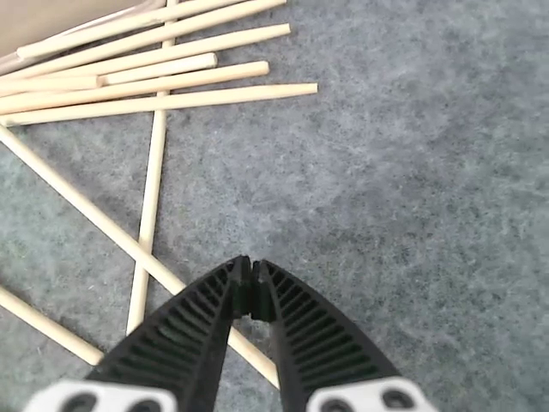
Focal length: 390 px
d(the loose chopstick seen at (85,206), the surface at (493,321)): 16.4 centimetres
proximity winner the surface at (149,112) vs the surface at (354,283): The surface at (354,283)
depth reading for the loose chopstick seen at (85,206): 16.3 centimetres
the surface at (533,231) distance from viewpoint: 14.1 centimetres
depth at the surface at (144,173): 17.0 centimetres
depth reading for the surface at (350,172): 15.6 centimetres
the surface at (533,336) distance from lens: 13.3 centimetres
